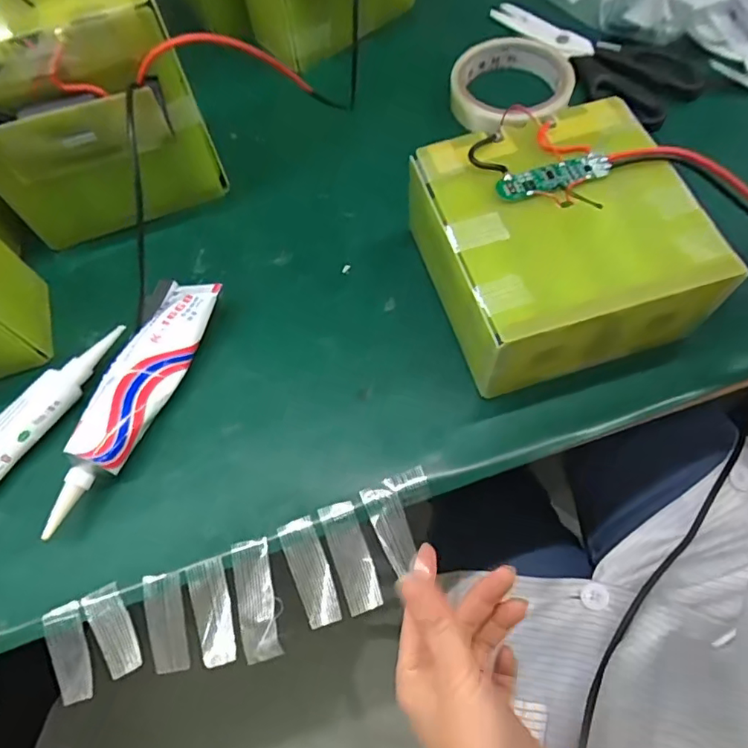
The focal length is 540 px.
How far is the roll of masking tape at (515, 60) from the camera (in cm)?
44.7
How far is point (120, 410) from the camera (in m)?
0.320
